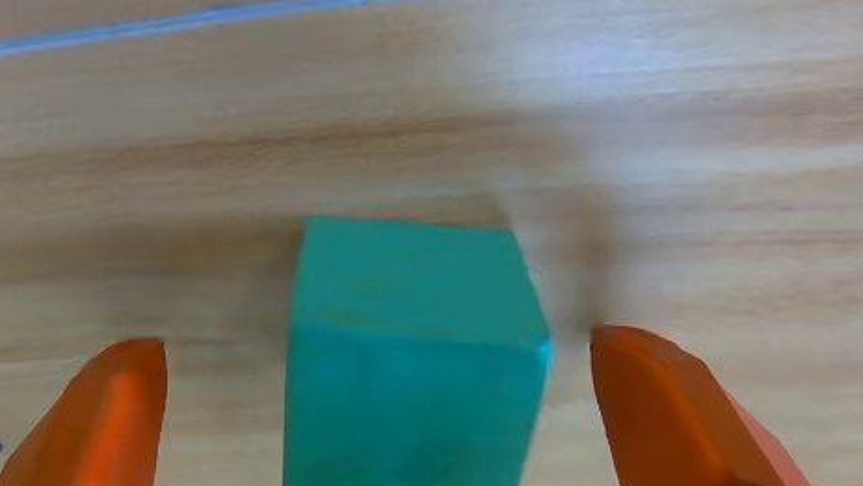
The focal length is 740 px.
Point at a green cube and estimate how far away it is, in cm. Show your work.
Location: (421, 341)
Opposite edges: (289, 365), (543, 383)
Span in the image = √((543 - 289)² + (383 - 365)²) = 255 px
True span ≈ 3.8 cm
Distance = focal length · true span / span in the image = 740 · 3.8 / 255 = 11.0 cm
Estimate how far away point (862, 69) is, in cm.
12.2
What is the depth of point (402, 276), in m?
0.122
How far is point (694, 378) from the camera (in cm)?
11.1
